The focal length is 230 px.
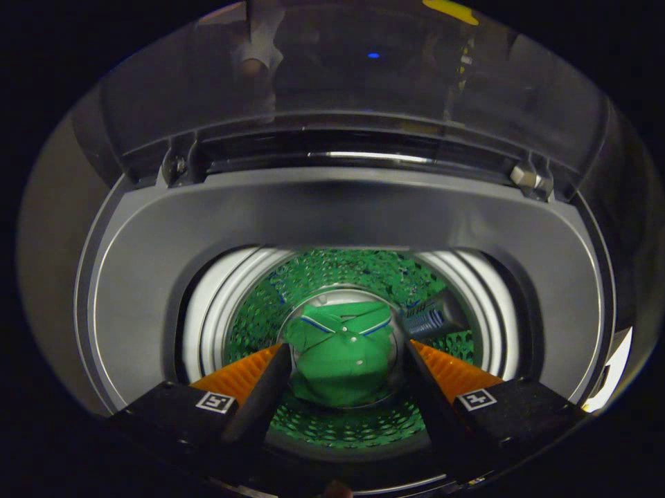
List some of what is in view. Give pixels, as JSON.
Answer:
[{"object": "open top-loading washing machine", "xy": [343, 207]}, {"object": "transparent lid", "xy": [357, 76]}, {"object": "small blue light", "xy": [373, 55]}, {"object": "shiny perforated drum", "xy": [343, 273]}, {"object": "metal hinge bolt", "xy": [526, 178]}, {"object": "blue-and-white trimmed collar", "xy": [375, 326]}]

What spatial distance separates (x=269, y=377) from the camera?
0.10 m

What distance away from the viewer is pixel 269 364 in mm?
118

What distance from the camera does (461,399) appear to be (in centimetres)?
6.1

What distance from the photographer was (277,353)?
135 mm

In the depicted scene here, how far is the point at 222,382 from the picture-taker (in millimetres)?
91

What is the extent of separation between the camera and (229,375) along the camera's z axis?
9.9 cm

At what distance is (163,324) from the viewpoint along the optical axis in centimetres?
12.9

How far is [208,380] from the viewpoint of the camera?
0.09 meters
